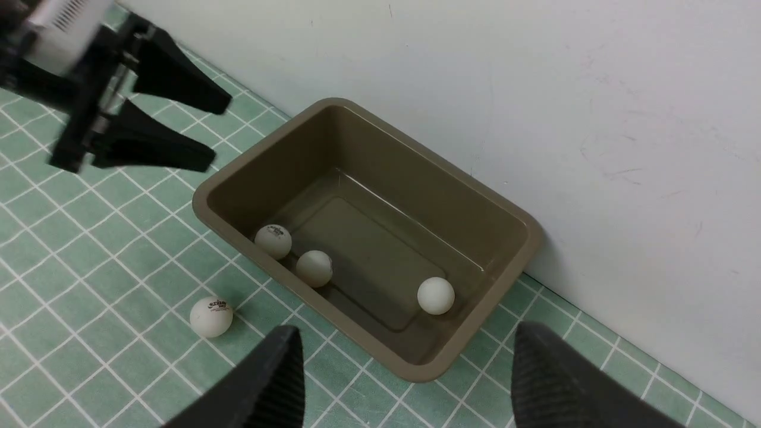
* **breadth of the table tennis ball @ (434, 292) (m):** 0.039
